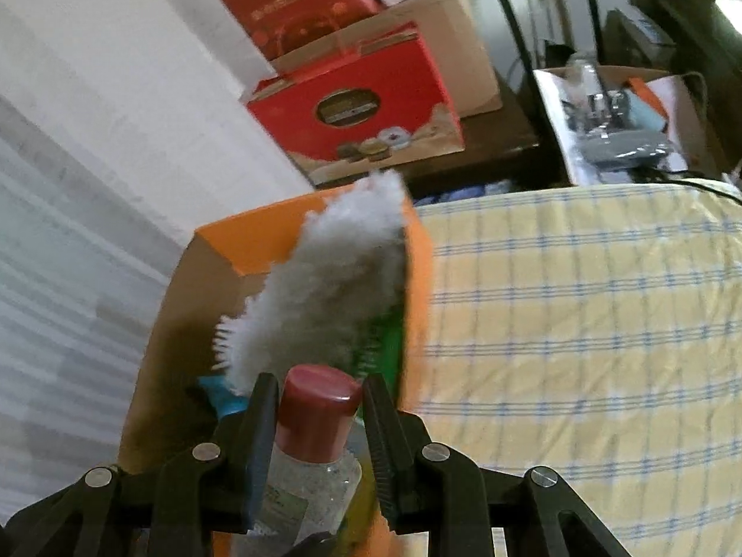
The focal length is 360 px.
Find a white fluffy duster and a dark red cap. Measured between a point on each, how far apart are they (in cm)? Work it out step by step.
White fluffy duster: at (343, 276), depth ≈ 24.6 cm
Dark red cap: at (320, 403), depth ≈ 10.8 cm
Gap in the image plane ≈ 4.6 cm
Depth gap = 24.6 − 10.8 = 13.8 cm
Distance = √(gap in the image plane² + depth gap²) = √(4.6² + 13.8²) = 14.5 cm
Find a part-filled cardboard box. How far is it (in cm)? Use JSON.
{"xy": [224, 265], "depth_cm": 41.7}
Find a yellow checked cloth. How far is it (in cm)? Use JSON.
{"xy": [605, 337], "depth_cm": 20.2}
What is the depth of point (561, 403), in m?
0.20
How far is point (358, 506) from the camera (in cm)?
20.2
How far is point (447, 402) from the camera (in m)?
0.25
